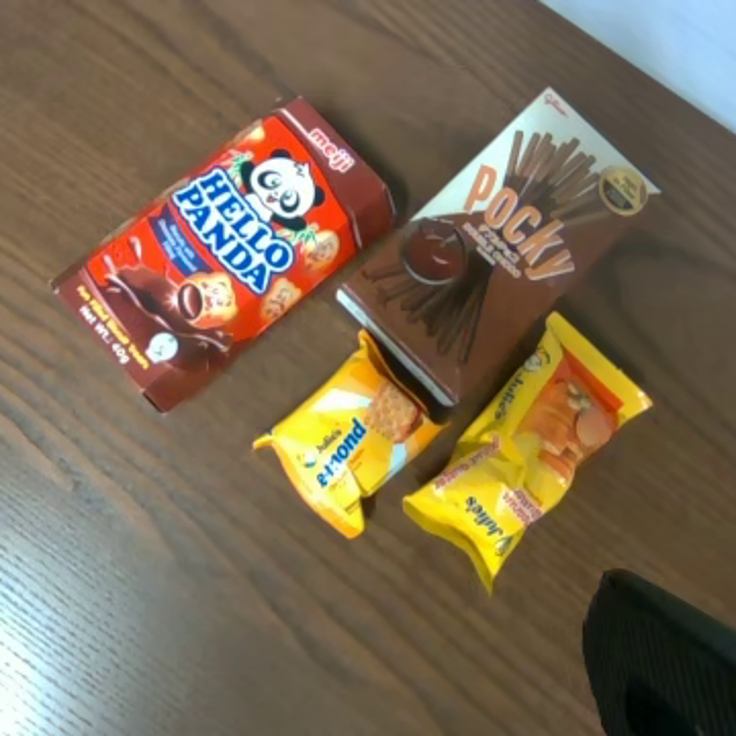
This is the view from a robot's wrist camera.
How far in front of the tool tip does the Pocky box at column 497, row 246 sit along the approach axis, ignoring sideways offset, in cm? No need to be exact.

23 centimetres

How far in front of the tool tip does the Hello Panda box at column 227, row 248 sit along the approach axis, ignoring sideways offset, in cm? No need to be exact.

21 centimetres

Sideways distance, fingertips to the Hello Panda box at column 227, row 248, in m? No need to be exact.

left 0.02 metres

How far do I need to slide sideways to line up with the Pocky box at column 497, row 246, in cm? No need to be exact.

right 10 centimetres

